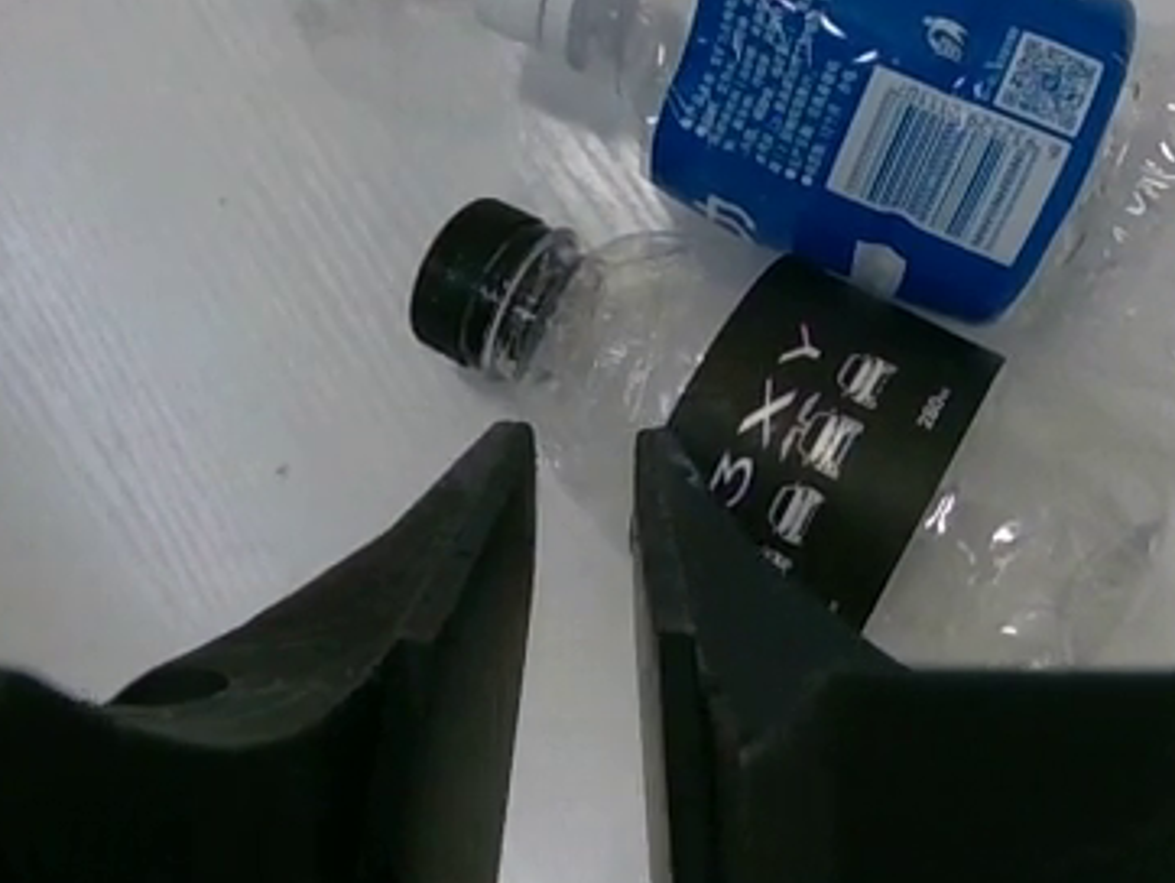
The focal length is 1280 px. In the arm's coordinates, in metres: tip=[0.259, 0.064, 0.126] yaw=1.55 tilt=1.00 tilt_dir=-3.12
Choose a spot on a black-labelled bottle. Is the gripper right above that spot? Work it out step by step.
Black-labelled bottle: at (829, 449)
Where the gripper would land: (623, 457)
Gap right in the image ≈ 0.033 m
Gap up in the image ≈ 0.002 m
Image right, in the arm's axes = (cos(yaw), sin(yaw)) = (cos(1.55), sin(1.55)) = (0.021, 1.000)
Image up, in the arm's axes = (-sin(yaw), cos(yaw)) = (-1.000, 0.021)
Move = gap right × image right + gap up × image up = 0.033 × (0.021, 1.000) + 0.002 × (-1.000, 0.021) = (-0.001, 0.033) m
Goal = tip + move = (0.259, 0.064) + (-0.001, 0.033) = (0.258, 0.097) m
Distance to move = √((-0.001)² + 0.033²) = 0.033 m
Lined up (within 0.02 m)? 0.033 ≥ 0.02, so no
